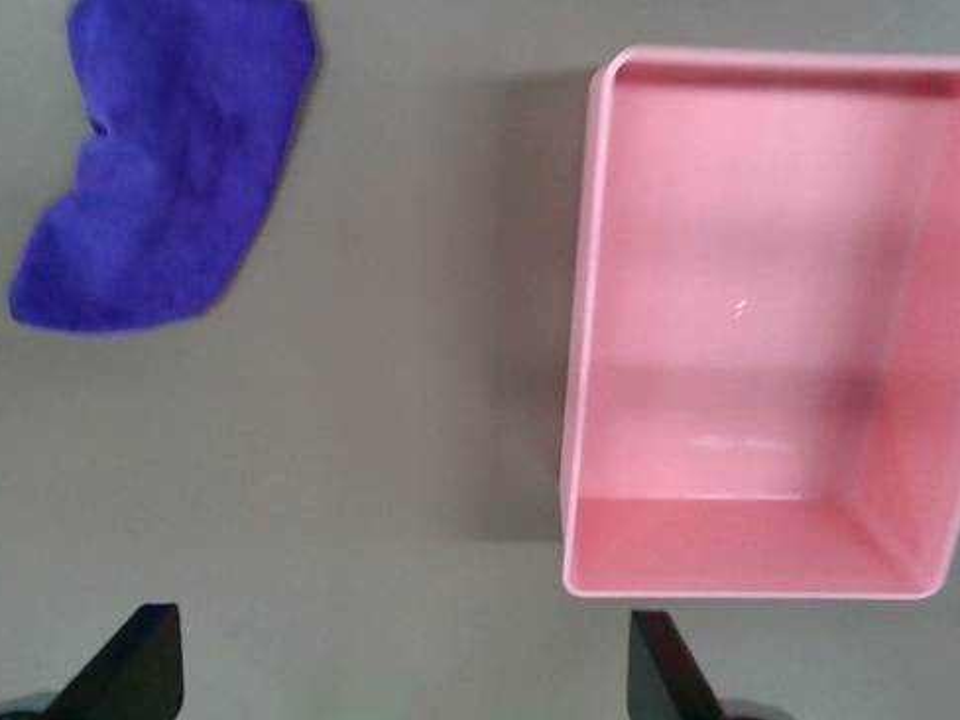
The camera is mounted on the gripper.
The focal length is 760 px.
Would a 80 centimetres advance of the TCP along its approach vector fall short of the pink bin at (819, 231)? No.
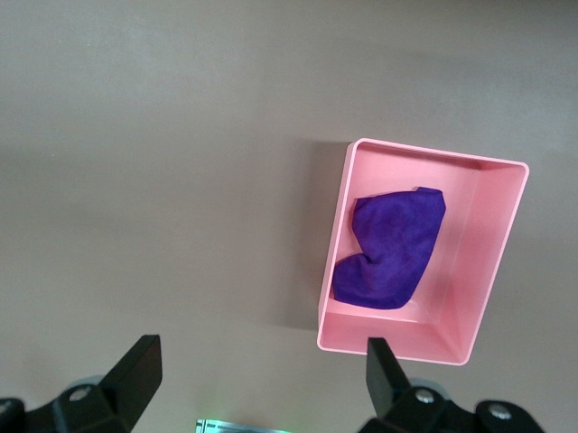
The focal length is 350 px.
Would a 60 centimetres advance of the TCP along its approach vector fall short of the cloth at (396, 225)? No.
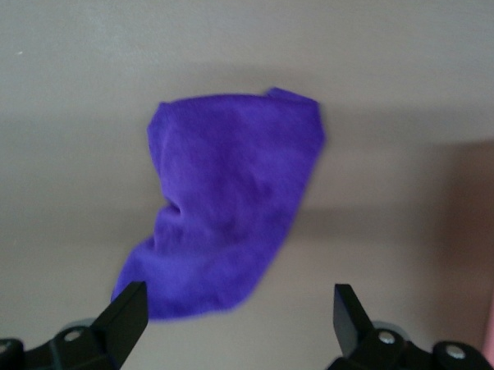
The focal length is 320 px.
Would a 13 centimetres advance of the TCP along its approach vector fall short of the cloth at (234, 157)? No.
